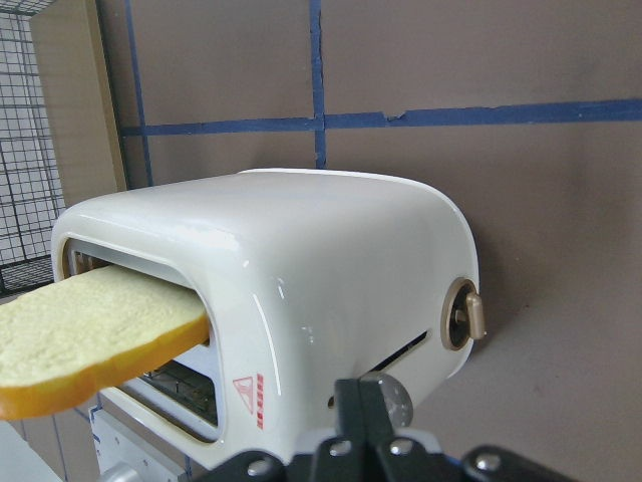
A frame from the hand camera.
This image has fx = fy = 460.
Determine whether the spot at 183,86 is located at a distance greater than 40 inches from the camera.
Nope.
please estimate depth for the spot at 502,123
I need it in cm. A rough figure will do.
About 26 centimetres.
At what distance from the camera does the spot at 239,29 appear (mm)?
368 millimetres.
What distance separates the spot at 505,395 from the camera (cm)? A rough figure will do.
29 centimetres or so.
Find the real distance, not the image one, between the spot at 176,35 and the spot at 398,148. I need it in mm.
Straight line: 252 millimetres.
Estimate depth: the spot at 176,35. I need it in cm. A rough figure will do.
Roughly 42 centimetres from the viewpoint.
